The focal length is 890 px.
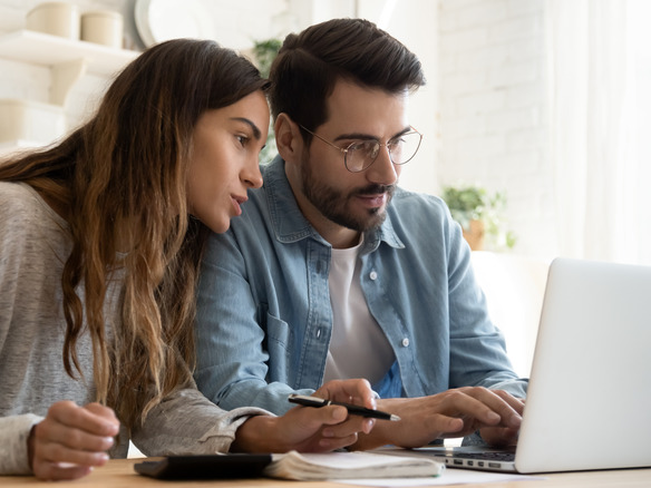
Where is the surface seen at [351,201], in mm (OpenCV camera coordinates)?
(48, -78, 1629)

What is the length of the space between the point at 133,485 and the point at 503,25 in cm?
351

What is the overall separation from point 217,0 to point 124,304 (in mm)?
2673

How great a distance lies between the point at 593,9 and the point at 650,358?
2.74 metres

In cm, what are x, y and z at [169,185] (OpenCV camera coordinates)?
(-23, -9, 129)

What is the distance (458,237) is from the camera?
5.74 feet

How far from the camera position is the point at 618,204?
339 cm

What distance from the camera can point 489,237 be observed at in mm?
3684

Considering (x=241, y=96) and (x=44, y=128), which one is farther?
(x=44, y=128)

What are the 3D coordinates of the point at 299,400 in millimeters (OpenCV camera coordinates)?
(-30, 179, 1024)

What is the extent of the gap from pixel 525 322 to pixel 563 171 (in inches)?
45.5

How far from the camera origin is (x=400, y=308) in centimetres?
163

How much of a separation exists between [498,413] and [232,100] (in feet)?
1.99

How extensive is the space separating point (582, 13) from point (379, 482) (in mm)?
3099

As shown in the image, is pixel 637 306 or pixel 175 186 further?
pixel 175 186

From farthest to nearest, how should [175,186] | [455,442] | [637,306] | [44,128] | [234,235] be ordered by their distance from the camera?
[44,128]
[455,442]
[234,235]
[175,186]
[637,306]

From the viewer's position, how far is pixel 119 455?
1315 millimetres

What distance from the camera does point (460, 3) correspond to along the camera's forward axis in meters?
4.17

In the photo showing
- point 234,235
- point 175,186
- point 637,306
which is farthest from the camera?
point 234,235

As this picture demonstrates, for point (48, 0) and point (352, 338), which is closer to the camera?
point (352, 338)

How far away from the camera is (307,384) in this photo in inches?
60.9

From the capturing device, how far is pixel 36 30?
312 cm

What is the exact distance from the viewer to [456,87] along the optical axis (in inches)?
163
